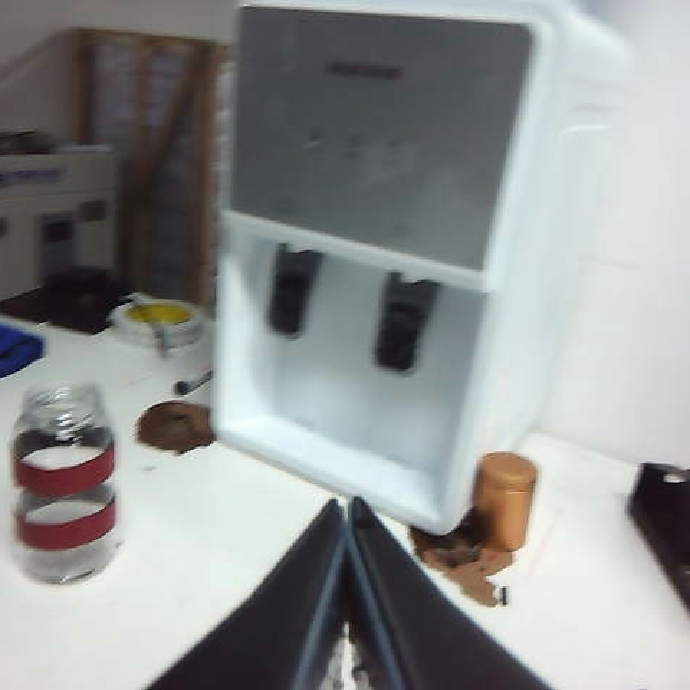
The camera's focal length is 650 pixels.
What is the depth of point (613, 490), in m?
0.63
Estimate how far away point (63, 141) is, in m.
2.45
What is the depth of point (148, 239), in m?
2.57
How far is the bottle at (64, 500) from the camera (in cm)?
43.8
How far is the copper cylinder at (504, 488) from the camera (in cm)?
52.8
